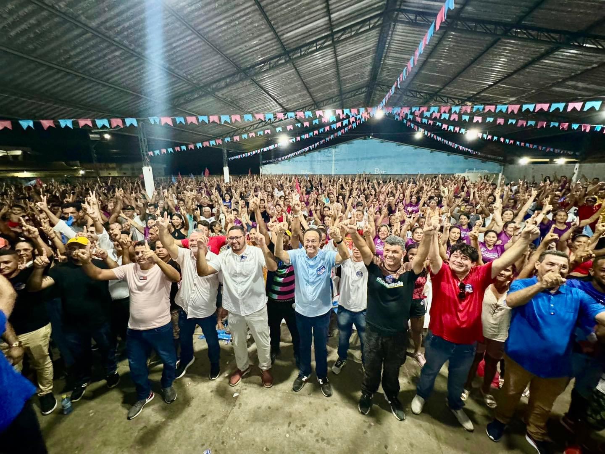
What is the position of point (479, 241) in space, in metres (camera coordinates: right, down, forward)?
(2.94, 0.24, 4.12)

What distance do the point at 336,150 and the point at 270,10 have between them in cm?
1589

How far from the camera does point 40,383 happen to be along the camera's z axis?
8.69 ft

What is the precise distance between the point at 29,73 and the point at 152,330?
7.65 meters

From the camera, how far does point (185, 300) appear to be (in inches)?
116

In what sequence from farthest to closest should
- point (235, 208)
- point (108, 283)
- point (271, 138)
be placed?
point (271, 138), point (235, 208), point (108, 283)

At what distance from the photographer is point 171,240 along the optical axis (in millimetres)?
2732

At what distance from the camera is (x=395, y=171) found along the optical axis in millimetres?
20078

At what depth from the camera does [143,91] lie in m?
7.94

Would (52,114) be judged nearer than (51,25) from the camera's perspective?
No

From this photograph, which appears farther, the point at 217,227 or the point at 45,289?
the point at 217,227

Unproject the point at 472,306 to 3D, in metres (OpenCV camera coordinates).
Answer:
(1.57, 0.73, 2.29)

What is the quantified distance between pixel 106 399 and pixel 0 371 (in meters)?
1.95

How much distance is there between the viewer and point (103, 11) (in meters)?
4.59

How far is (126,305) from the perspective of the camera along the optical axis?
3236 millimetres

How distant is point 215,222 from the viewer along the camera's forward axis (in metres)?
4.51

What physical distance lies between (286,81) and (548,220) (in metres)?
9.62

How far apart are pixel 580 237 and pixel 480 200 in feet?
13.9

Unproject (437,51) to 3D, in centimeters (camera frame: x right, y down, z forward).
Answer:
(468, -608, 859)

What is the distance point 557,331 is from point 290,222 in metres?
3.75

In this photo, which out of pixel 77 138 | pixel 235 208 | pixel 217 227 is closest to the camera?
pixel 217 227

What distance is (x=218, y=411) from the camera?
2746 mm
